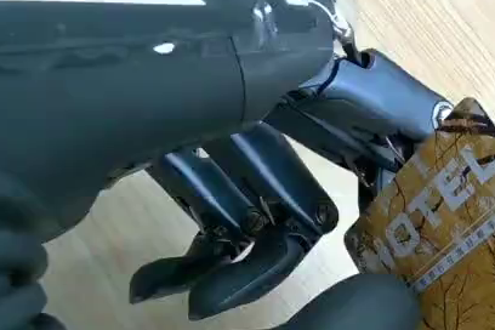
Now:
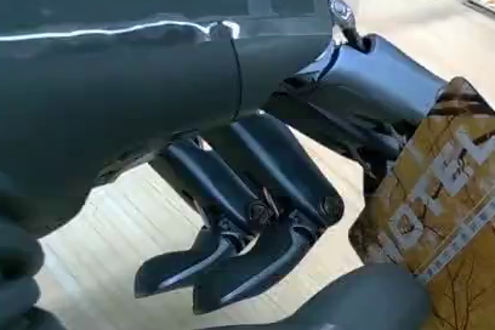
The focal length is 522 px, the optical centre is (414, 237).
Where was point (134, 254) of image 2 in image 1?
hidden
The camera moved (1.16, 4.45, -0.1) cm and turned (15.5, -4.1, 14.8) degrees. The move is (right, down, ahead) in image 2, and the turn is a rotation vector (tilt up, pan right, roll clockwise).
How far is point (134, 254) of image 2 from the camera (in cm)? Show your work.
Same point in image 1: hidden, so can't triangulate
Depth by eye ≈ 18.9 cm
